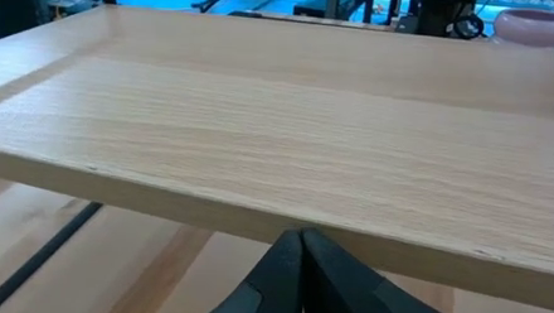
I need the actual distance from the spot at pixel (270,56) to the spot at pixel (179,292), not the on-screen one. In m, please. Digits only.
=> 0.168
Camera-wise, the spot at pixel (179,292) or the spot at pixel (228,56), which is closer?
=> spot at pixel (228,56)
What's the camera-distance offset of the spot at pixel (15,58) beyond the spot at pixel (350,111)? In m, please. Digits only.
=> 0.030
Say the depth of the spot at pixel (281,293). In m, please. Digits only.
=> 0.068
depth from camera for the spot at pixel (270,56)
In m, please. Digits only.
=> 0.235
